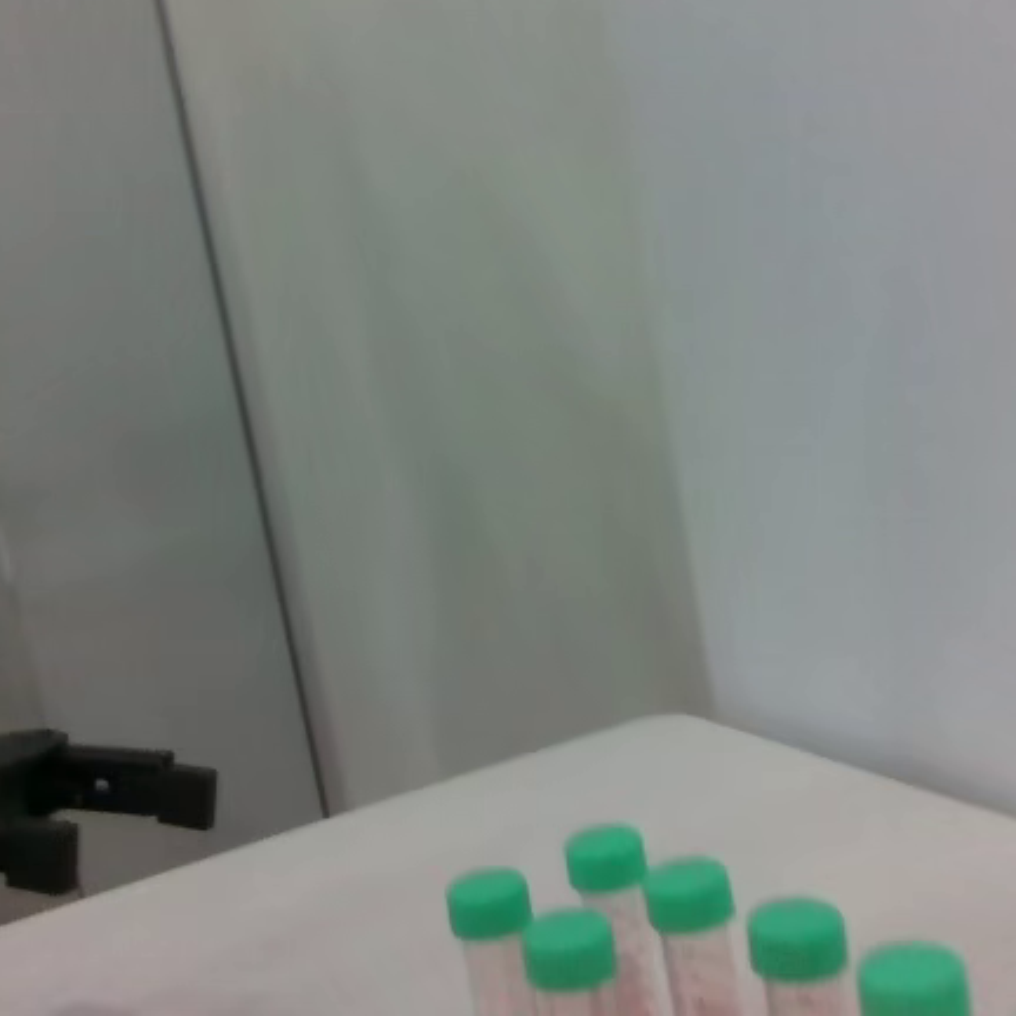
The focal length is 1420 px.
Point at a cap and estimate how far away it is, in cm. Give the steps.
Pixel: (798, 934)
Endpoints: (749, 940), (845, 940)
Apparent size = 845 − 749 = 96 px
Actual size ≈ 2.1 cm
Depth = focal length × actual size / apparent size = 1420 × 2.1 / 96 = 31.1 cm
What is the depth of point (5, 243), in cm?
164.3
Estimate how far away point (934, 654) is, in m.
0.697
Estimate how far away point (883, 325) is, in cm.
67.0
